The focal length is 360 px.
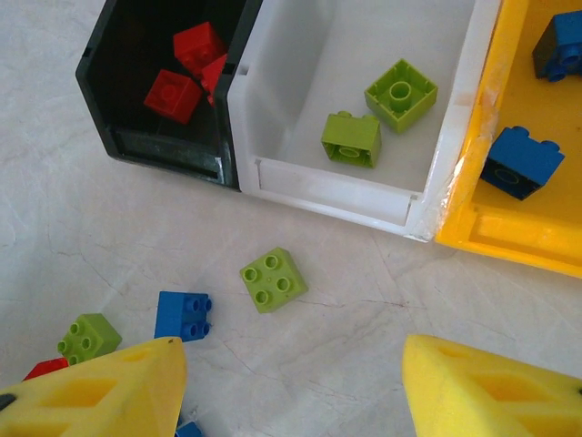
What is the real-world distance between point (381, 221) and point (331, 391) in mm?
110

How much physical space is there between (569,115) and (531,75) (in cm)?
3.3

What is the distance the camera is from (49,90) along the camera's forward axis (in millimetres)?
362

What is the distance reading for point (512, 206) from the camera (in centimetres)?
20.6

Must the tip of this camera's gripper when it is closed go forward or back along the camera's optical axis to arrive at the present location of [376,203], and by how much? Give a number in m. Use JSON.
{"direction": "forward", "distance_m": 0.103}

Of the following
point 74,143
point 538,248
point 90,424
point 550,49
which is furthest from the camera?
point 74,143

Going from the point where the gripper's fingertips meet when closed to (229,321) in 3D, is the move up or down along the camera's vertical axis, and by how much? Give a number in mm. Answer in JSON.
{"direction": "down", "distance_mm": 36}

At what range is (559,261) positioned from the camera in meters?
0.168

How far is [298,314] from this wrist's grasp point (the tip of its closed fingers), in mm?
146

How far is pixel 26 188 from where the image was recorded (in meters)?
0.341

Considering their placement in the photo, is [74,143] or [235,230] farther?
[74,143]

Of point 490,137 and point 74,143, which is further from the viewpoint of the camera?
point 74,143

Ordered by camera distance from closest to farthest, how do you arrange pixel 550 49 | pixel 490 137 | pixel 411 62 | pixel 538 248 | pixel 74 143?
pixel 490 137 → pixel 538 248 → pixel 550 49 → pixel 411 62 → pixel 74 143

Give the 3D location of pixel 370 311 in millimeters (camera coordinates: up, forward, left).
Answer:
(-58, 223, -52)

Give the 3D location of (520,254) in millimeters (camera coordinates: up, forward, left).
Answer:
(-17, 173, -114)

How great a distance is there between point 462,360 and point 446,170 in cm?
11.0

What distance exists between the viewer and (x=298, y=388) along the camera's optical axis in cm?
22.6

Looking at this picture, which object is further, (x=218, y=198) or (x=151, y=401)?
(x=218, y=198)

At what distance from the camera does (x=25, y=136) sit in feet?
1.174

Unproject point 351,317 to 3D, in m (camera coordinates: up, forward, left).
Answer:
(-0.062, 0.226, -0.041)

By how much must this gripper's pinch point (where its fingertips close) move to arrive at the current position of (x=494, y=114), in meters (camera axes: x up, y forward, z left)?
(0.079, 0.054, -0.085)

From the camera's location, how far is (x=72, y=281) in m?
0.300

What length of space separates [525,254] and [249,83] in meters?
0.165

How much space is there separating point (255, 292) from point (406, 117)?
14.4 centimetres

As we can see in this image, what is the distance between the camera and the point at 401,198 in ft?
0.618

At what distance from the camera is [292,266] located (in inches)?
9.17

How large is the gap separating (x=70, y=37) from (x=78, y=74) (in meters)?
0.185
